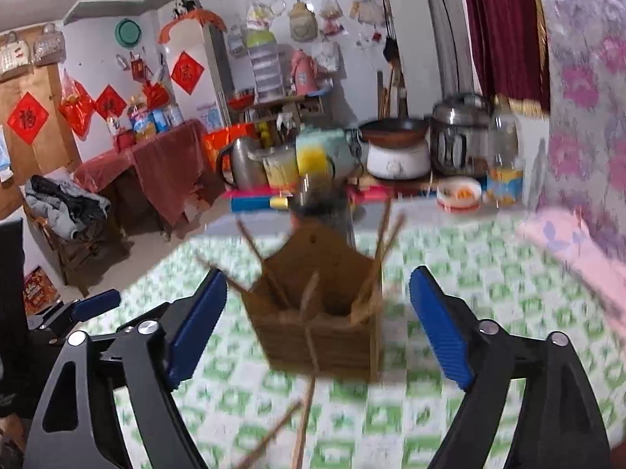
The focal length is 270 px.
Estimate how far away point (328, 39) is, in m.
2.099
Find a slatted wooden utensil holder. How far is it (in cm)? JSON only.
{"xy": [329, 330], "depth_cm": 25.8}
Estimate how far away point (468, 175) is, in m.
0.789
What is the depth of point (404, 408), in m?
0.232
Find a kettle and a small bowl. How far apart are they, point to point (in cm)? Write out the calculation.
Kettle: at (247, 167), depth ≈ 109.2 cm
Small bowl: at (458, 193), depth ≈ 63.8 cm
Difference in the image plane ≈ 65.7 cm
Depth difference = 109.2 − 63.8 = 45.4 cm
Total distance = √(difference in the image plane² + depth difference²) = √(65.7² + 45.4²) = 79.9 cm
